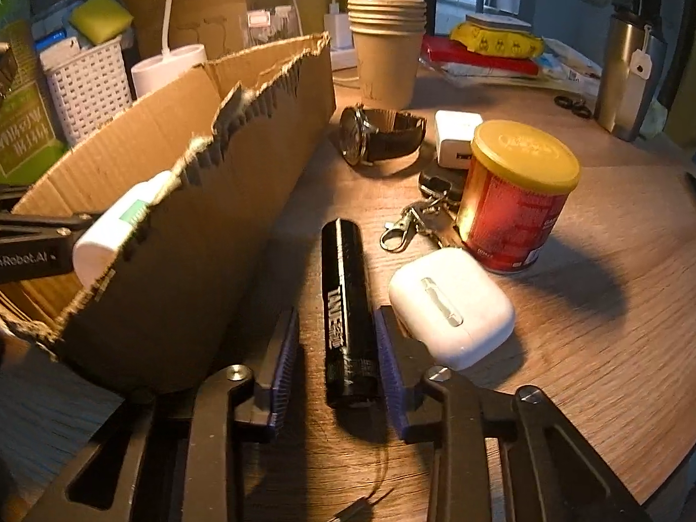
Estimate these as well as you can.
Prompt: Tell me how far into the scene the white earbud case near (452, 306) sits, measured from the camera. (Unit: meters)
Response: 0.111 m

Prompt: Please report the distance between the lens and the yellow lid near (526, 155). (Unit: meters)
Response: 0.115 m

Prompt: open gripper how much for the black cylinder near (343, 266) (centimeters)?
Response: 1.8 cm

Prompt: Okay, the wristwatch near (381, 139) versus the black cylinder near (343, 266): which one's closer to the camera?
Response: the black cylinder

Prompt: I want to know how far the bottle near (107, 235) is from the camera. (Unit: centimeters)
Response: 10.0 cm

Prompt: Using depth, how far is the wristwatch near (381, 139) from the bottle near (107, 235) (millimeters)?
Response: 164 mm

